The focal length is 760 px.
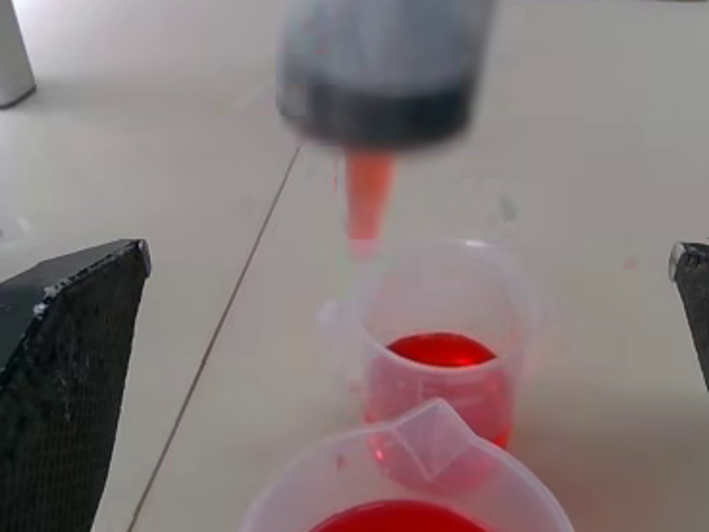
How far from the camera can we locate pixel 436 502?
25.4 cm

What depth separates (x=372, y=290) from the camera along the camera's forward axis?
1.076ft

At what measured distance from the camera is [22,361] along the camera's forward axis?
2.62 inches

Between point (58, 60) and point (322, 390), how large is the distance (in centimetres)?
41.5

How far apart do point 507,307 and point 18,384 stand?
277 mm

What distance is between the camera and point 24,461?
0.066 metres

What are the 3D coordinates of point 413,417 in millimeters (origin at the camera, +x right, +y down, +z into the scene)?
(18, 46, 239)

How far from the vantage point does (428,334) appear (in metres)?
0.347

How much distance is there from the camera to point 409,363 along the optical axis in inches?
11.26

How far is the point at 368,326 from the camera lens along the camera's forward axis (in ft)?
1.071

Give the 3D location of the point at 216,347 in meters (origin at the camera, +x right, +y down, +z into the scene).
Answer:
(-0.072, 0.042, 0.398)

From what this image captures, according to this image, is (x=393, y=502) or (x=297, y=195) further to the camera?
(x=297, y=195)

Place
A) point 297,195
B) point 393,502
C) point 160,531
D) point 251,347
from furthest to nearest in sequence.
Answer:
point 297,195
point 251,347
point 160,531
point 393,502

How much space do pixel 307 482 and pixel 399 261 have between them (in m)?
0.118

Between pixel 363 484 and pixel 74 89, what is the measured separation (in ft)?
1.509

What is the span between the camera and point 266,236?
18.14 inches

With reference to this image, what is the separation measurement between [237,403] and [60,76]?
1.220ft

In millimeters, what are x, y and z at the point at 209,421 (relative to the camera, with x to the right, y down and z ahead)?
(-69, 74, 367)

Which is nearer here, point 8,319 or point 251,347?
point 8,319

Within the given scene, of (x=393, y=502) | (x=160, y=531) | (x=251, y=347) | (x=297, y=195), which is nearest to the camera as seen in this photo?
(x=393, y=502)

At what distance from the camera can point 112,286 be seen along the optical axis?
0.087m

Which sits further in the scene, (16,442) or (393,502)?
(393,502)
